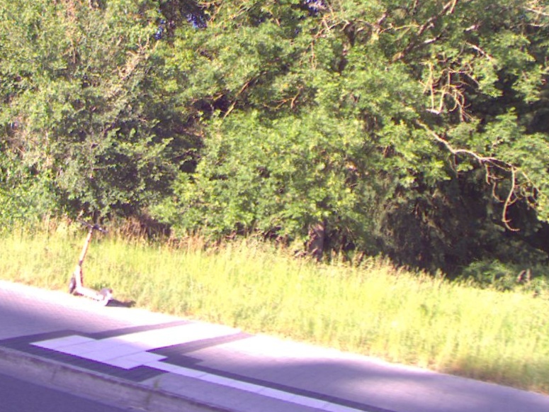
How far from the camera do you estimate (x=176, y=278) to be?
12.0 metres

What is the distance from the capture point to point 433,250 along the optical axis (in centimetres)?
3318

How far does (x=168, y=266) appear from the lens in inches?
508

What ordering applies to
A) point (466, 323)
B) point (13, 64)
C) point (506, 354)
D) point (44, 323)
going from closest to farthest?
point (44, 323), point (506, 354), point (466, 323), point (13, 64)

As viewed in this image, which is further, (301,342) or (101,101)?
(101,101)

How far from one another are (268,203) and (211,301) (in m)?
7.79

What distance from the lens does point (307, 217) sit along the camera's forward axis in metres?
18.3

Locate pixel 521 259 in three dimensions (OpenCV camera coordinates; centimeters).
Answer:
(1058, 233, 3427)

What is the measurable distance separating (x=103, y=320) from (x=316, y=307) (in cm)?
405

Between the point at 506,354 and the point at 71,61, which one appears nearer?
the point at 506,354

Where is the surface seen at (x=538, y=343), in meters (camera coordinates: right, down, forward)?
(3.76, 1.96, 11.40)

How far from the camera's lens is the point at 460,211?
112 ft

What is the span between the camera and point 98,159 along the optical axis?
19933mm

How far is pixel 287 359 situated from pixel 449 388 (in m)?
1.79

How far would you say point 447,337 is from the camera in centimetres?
1040

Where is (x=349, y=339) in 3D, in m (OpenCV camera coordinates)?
(1.00, 1.79, 10.23)

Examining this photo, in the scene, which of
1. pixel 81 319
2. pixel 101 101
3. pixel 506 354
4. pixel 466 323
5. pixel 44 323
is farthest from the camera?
pixel 101 101

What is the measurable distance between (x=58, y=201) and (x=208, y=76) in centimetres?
603

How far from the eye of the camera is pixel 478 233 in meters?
33.7

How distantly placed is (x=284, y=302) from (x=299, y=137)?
24.9 feet

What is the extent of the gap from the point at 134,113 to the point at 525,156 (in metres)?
12.0

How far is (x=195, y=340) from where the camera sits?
8.80 meters

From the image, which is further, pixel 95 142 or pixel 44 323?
pixel 95 142
